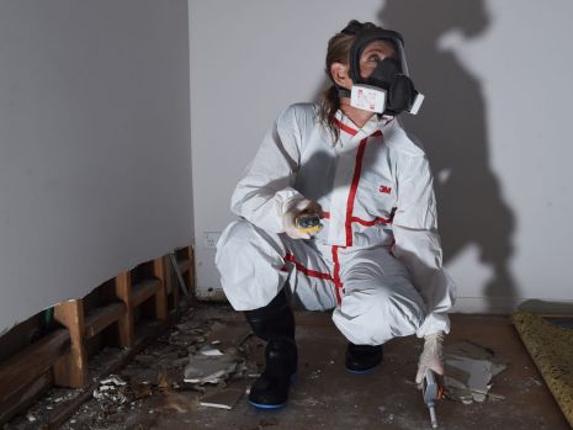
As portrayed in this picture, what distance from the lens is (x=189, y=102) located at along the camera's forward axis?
228cm

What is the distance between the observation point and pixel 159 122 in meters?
2.02

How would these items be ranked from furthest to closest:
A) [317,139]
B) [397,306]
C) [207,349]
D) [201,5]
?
[201,5]
[207,349]
[317,139]
[397,306]

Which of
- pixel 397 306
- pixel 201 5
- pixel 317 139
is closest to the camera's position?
pixel 397 306

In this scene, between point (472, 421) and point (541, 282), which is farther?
point (541, 282)

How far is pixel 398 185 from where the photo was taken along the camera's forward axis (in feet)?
5.34

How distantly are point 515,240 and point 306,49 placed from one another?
1.19 meters

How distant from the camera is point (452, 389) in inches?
61.7

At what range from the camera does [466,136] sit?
212cm

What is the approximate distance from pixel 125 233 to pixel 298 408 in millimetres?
829

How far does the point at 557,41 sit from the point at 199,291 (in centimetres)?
184

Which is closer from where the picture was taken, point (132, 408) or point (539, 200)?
point (132, 408)

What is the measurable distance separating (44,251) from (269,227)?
1.97ft

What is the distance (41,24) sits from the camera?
137 centimetres

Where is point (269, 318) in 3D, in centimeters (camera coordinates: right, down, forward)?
(-5, 30, 152)

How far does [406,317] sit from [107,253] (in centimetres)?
97

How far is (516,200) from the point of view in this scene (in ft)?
7.02

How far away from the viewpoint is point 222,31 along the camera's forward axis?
223cm

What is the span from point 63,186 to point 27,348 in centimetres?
45

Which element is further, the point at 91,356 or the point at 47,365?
the point at 91,356

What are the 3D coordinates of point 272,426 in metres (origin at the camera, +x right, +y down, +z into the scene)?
(-0.04, 0.57, 1.41)

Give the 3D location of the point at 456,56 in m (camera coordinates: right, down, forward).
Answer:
(0.69, -0.64, 2.08)

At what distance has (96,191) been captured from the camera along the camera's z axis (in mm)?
1637
